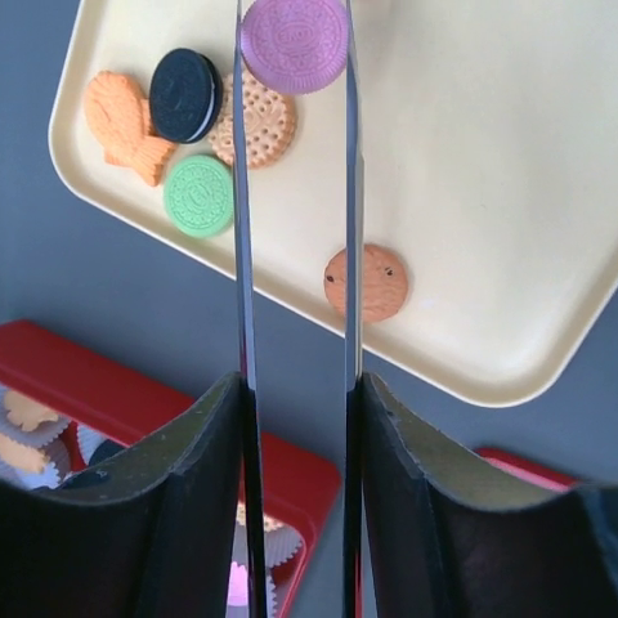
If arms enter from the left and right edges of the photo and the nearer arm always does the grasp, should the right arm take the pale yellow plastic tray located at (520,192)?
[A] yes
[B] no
A
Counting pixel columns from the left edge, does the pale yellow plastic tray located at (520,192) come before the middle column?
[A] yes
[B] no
B
